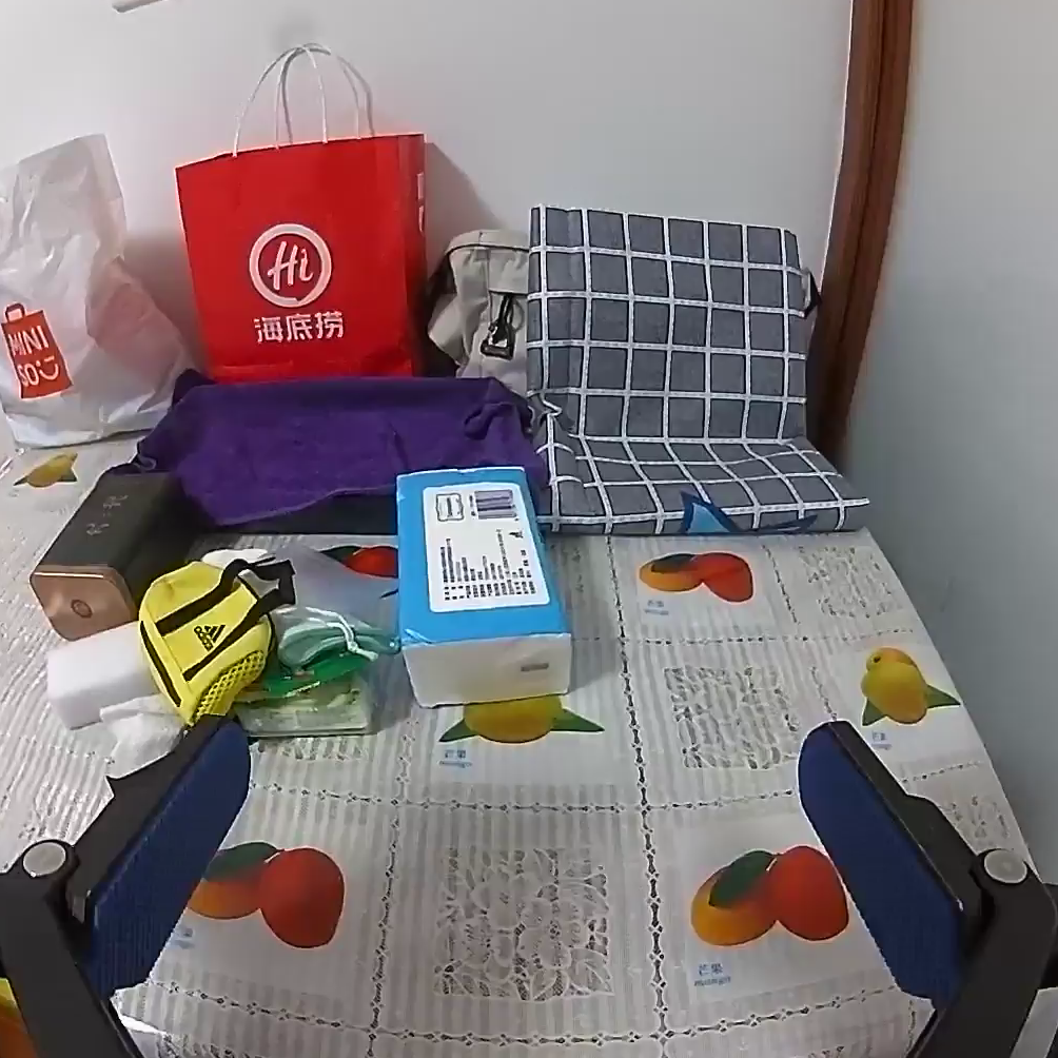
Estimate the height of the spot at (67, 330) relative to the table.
Its height is 143 mm.
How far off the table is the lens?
It's 295 mm up.
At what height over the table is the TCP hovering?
The tips are 187 mm up.
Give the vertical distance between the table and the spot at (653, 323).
Its height is 111 mm.
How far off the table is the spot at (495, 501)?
It's 58 mm up.
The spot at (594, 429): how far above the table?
It's 21 mm up.
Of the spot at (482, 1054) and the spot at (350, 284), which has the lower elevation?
It's the spot at (482, 1054).
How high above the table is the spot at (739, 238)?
Its height is 189 mm.
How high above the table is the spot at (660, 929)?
It's 0 mm up.
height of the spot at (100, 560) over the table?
It's 61 mm up.
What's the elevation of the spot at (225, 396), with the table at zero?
It's 29 mm up.
